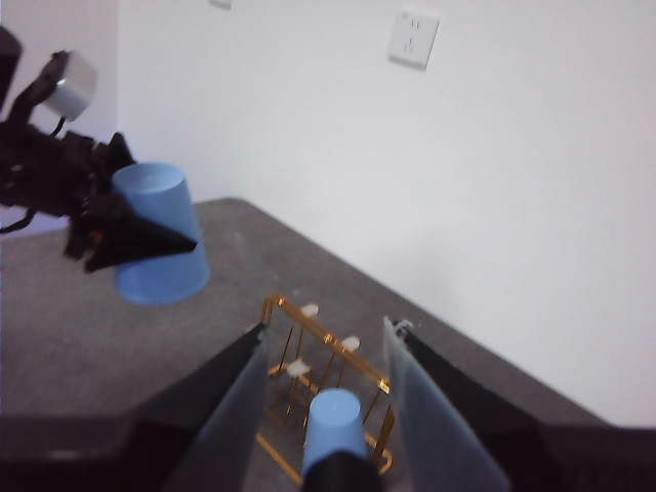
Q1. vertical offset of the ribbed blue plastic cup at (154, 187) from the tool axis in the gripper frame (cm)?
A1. It's 2.4 cm down in the gripper's frame.

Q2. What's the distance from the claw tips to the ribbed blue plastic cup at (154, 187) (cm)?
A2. Distance is 30.9 cm.

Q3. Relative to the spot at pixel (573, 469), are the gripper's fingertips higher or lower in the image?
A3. In the image, the gripper's fingertips appear higher than the spot at pixel (573, 469).

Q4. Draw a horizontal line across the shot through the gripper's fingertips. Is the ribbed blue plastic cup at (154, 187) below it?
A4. No.

